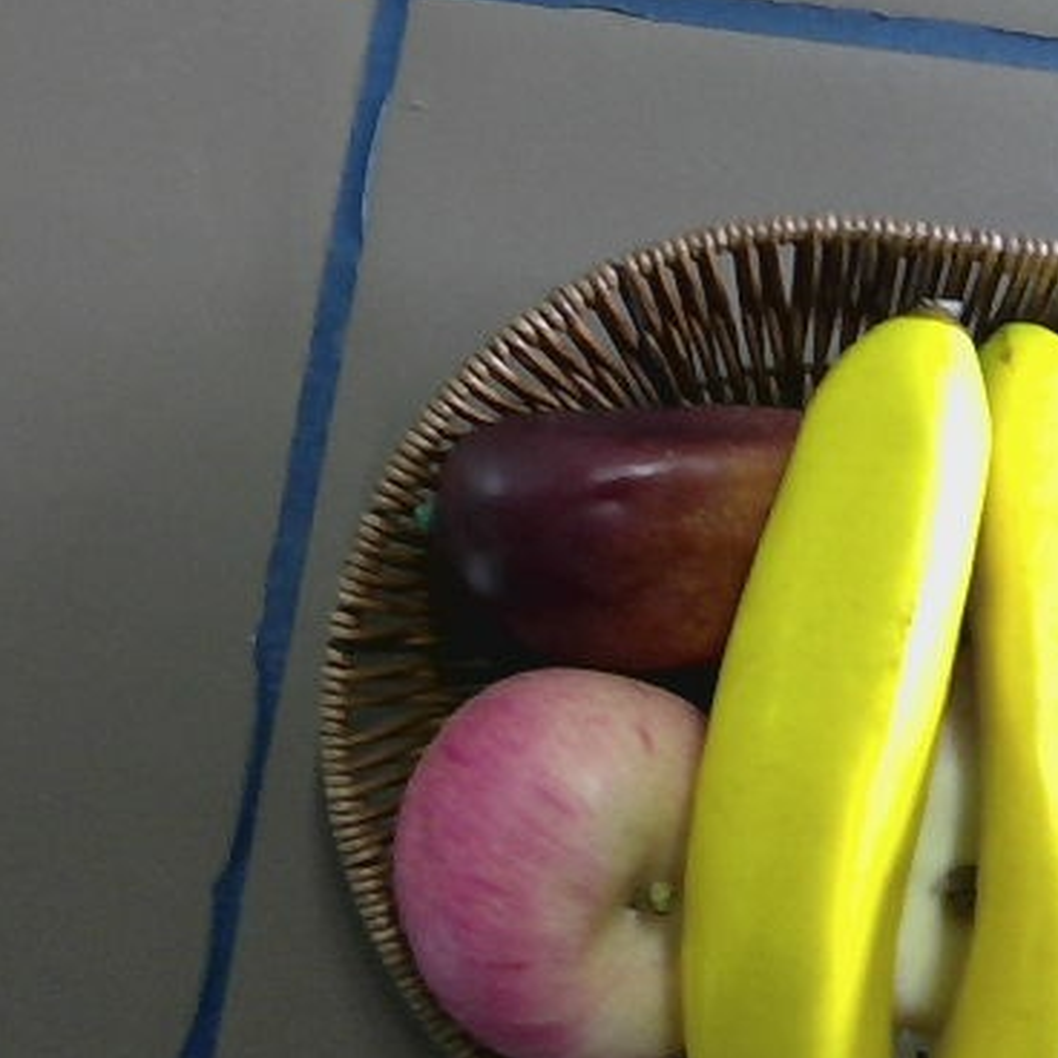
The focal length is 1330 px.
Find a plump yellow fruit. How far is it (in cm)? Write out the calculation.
Pixel: (838, 665)
Opposite edges: (721, 675), (942, 712)
Apparent size = √((942 - 721)² + (712 - 675)²) = 224 px
Actual size ≈ 4.1 cm
Depth = focal length × actual size / apparent size = 1330 × 4.1 / 224 = 24.3 cm
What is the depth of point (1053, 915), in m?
0.23
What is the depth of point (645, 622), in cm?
29.2
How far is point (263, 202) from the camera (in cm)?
37.1
